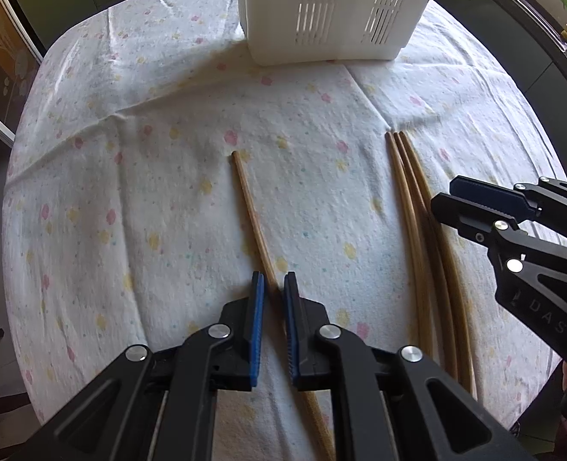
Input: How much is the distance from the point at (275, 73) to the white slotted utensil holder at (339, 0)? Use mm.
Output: 72 millimeters
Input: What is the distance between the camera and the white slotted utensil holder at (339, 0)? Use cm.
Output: 11.7 centimeters
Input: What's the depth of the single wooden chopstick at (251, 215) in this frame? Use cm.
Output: 13.7 centimeters
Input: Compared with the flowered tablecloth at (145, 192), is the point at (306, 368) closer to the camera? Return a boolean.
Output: True
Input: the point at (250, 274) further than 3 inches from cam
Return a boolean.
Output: True
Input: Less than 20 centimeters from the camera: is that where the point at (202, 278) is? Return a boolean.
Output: True
